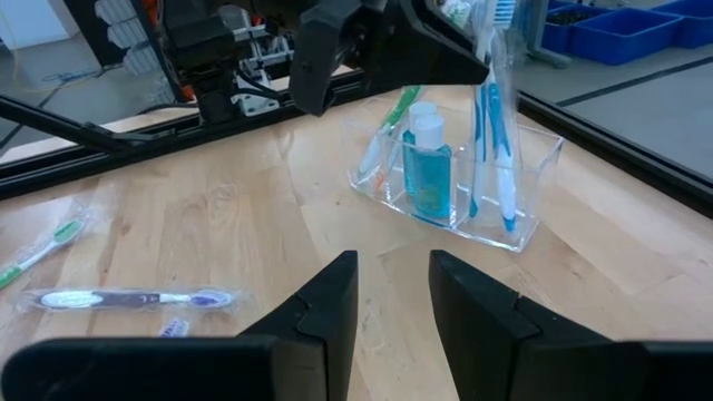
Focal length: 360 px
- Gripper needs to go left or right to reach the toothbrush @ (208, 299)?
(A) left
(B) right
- (A) left
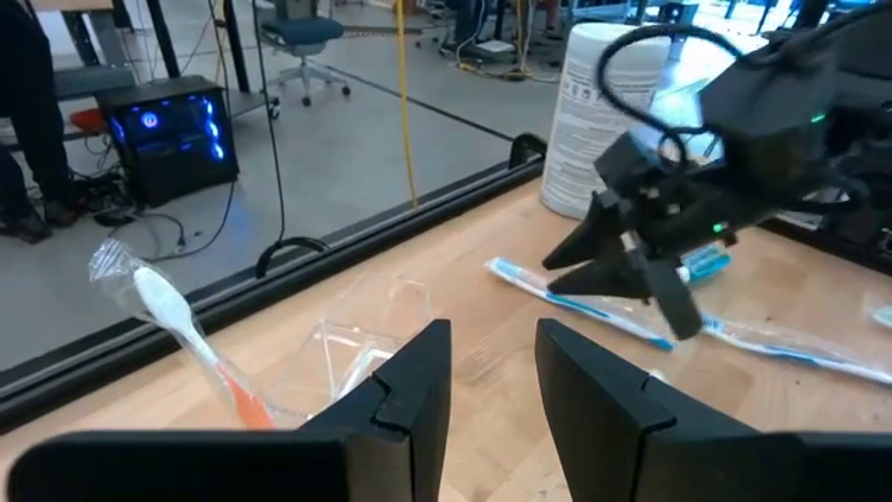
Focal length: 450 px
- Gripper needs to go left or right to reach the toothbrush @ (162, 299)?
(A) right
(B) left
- (B) left
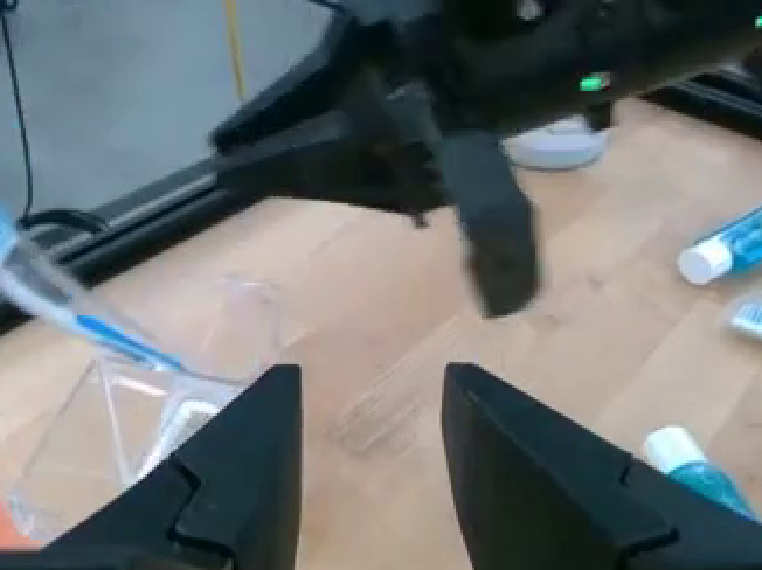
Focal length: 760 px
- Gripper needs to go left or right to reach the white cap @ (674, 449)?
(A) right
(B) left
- (A) right
